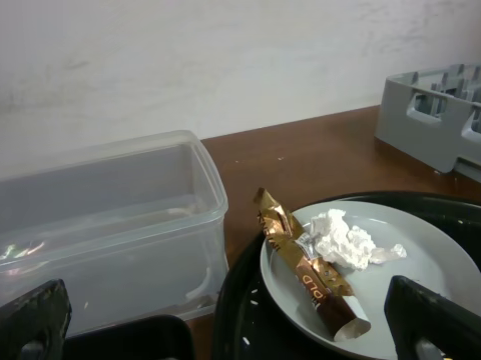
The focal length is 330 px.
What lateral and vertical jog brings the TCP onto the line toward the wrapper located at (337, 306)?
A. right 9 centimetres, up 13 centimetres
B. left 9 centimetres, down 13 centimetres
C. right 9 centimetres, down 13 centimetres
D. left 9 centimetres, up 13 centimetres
C
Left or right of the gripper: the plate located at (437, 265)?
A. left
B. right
B
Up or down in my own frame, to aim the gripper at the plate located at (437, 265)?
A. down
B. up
A
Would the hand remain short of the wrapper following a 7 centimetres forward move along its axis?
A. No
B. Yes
B
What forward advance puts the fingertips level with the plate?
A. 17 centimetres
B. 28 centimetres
A
